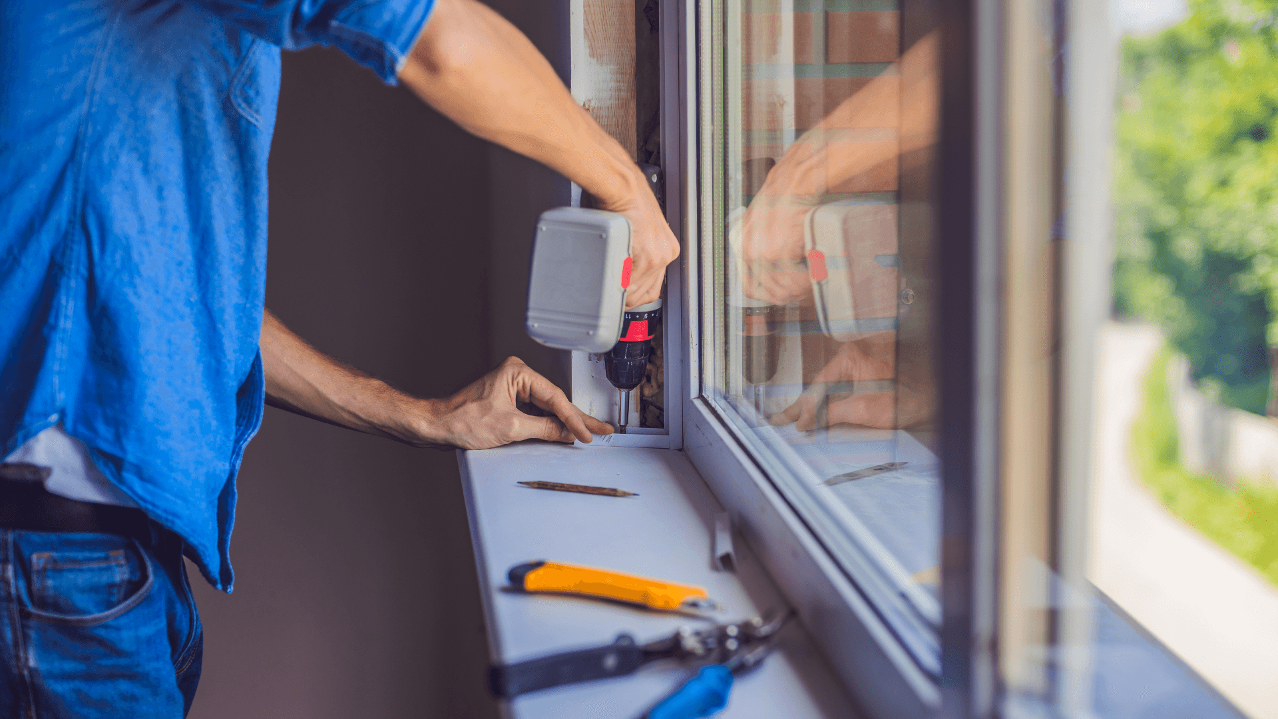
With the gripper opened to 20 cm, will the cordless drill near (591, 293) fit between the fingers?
yes
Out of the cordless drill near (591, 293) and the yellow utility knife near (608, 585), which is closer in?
the yellow utility knife
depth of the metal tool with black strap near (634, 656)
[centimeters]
55.2 cm
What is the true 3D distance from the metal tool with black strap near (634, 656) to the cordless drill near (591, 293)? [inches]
12.6 in
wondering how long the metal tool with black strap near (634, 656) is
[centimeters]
18.6 cm
